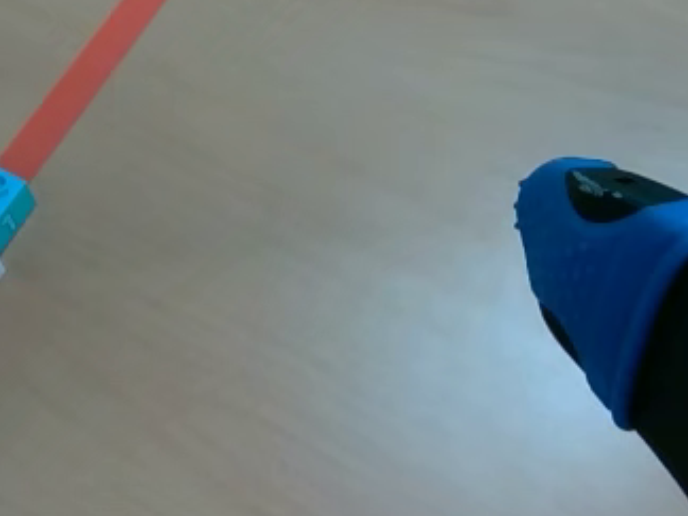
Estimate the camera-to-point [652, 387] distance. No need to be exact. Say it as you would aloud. Ten centimetres.
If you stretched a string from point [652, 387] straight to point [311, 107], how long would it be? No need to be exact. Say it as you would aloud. Thirty centimetres.
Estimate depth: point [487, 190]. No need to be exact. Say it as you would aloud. Thirty-seven centimetres.
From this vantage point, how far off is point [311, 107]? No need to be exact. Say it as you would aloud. Thirty-eight centimetres.
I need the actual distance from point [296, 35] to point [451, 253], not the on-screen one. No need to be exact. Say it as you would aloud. Thirteen centimetres.
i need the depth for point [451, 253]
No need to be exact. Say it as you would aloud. Thirty-five centimetres.
